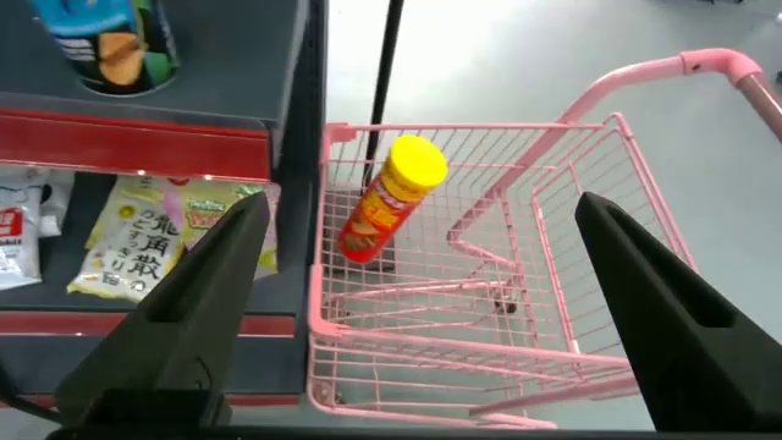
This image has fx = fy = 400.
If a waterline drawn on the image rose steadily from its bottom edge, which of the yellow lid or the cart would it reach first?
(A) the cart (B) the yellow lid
A
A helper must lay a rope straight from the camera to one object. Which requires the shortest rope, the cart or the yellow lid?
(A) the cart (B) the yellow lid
B
